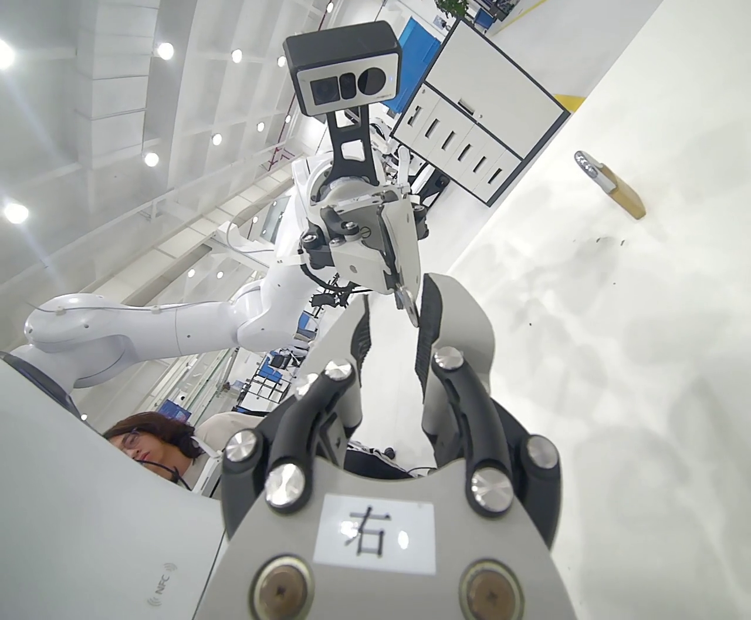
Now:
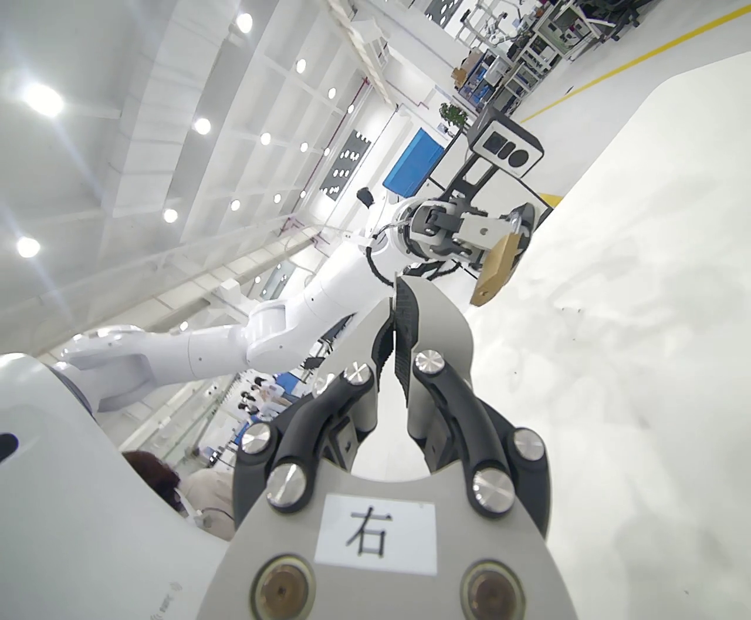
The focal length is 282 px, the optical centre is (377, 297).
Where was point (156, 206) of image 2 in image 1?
[135, 151]
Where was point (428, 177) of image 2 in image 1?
[424, 81]
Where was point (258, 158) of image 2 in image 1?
[232, 80]
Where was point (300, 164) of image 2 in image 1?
[279, 82]
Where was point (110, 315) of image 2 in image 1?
[116, 270]
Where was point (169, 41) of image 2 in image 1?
out of view
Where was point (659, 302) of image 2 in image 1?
out of view
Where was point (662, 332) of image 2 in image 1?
out of view
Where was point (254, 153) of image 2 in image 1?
[227, 75]
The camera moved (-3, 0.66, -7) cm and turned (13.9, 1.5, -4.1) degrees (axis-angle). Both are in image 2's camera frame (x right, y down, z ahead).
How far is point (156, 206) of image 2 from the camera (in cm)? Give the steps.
Same point in image 1: (135, 151)
Lens distortion: too large to triangulate
Depth ≈ 346.0 cm
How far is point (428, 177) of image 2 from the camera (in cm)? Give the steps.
Same point in image 1: (424, 81)
Lens distortion: too large to triangulate
Depth ≈ 223.5 cm
